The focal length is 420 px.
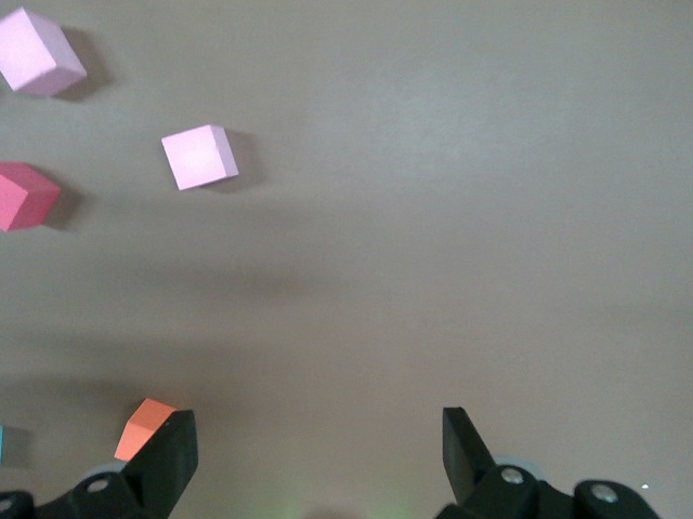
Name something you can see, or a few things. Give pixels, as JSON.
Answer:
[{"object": "orange cube", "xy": [147, 427]}]

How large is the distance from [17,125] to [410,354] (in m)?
0.605

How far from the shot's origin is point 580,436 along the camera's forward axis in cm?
63.8

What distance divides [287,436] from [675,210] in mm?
634

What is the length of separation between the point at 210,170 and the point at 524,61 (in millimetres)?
404

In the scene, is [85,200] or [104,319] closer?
[85,200]

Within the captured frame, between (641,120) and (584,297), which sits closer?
(641,120)

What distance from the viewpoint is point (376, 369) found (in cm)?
61.2

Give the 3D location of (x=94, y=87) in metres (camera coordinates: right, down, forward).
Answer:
(-0.321, -0.220, 0.523)

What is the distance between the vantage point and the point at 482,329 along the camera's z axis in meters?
0.597

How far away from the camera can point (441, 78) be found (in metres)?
0.518

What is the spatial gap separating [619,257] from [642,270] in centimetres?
3.9

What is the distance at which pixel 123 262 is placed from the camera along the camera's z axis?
0.576 metres

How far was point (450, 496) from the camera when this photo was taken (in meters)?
0.667

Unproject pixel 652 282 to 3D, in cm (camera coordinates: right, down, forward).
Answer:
(42.3, 3.0, 57.9)

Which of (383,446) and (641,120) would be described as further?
(383,446)

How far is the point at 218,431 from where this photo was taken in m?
0.639

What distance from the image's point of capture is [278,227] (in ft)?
1.849
